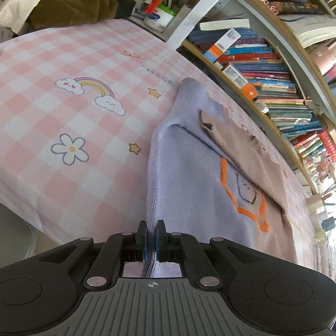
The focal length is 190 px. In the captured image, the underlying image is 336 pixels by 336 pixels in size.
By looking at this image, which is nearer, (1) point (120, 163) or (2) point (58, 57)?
(1) point (120, 163)

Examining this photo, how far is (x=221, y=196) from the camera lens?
0.726ft

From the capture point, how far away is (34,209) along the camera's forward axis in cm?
12.7

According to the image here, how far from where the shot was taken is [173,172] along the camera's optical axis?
8.04 inches

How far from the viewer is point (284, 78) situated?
54.9 centimetres

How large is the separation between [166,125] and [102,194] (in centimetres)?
12.0

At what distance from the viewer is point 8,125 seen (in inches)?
5.40

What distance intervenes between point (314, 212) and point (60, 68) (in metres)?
0.923

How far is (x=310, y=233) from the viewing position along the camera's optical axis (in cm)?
53.6

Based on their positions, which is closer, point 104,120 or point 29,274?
point 29,274

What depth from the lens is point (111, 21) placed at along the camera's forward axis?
41.4 cm

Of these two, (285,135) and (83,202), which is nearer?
(83,202)

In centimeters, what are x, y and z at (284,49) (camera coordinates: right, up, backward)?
(48.1, 48.4, -57.2)

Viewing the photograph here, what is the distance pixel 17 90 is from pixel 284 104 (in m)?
0.789

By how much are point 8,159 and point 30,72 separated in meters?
0.134

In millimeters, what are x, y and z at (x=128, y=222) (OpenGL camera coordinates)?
(-36, -50, -171)

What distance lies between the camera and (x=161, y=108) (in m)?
0.299
